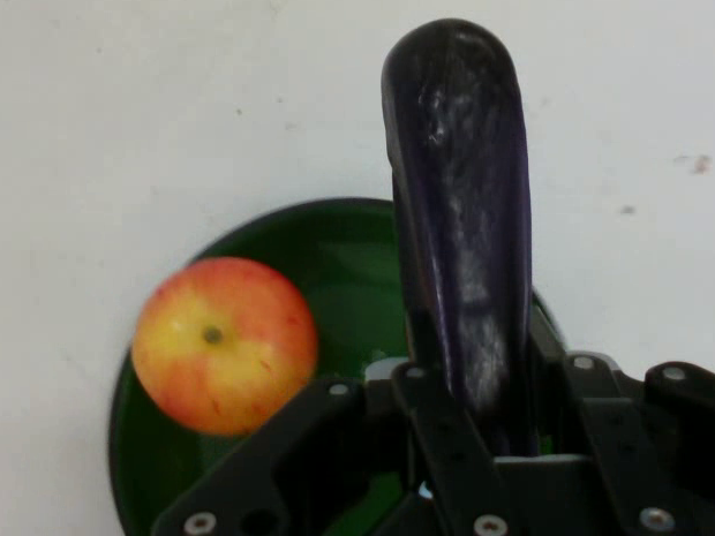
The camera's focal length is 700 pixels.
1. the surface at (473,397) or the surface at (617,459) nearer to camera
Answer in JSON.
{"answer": "surface at (617,459)"}
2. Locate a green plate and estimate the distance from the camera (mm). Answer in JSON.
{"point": [338, 262], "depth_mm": 368}
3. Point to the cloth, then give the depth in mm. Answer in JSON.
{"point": null, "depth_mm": null}
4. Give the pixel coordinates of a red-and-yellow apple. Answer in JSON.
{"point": [223, 344]}
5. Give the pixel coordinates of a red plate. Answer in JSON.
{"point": null}
